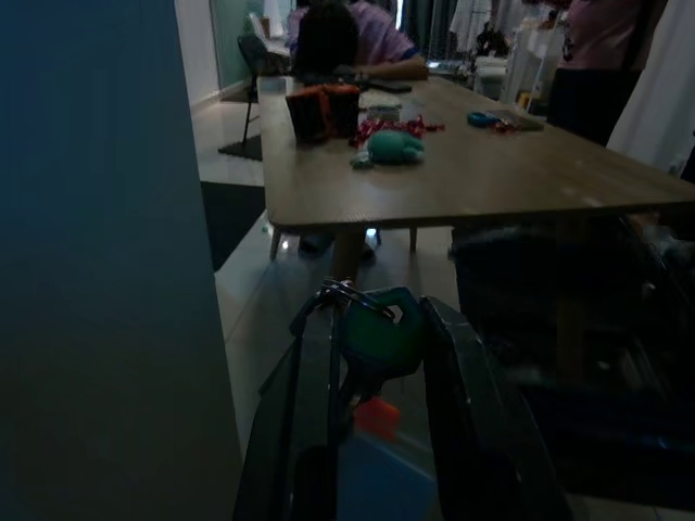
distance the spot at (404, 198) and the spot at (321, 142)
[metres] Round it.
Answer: 0.29 metres.
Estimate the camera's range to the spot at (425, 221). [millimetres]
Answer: 571 millimetres.
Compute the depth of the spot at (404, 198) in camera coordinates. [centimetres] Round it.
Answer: 62 centimetres.
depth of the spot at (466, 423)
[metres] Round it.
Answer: 0.07 metres.
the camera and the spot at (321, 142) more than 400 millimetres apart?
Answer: Yes.
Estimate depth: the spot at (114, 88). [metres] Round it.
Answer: 0.32 metres.
